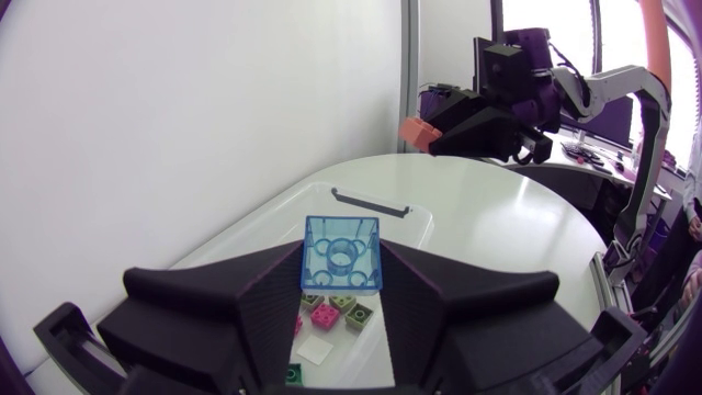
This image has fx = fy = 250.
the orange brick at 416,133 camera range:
210 mm
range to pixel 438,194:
683 mm
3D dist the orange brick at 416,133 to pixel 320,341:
308 mm
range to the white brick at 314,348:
296 mm
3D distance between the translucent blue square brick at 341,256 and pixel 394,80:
1497 mm
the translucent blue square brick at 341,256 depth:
93 mm
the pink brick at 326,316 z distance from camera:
325 mm
